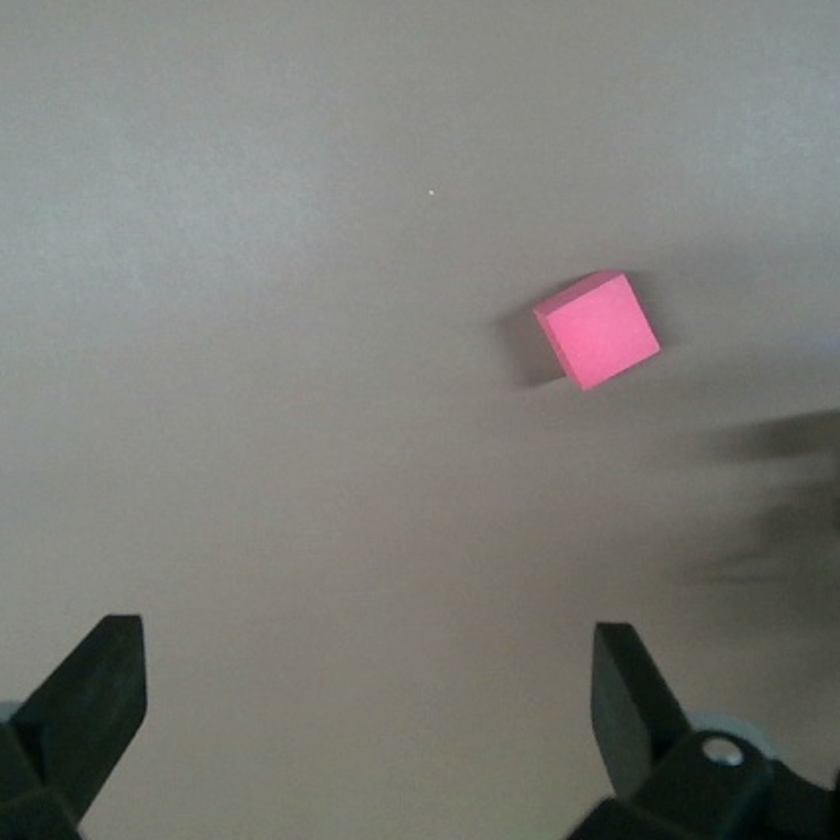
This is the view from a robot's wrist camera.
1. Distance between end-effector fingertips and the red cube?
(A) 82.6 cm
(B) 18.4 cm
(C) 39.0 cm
C
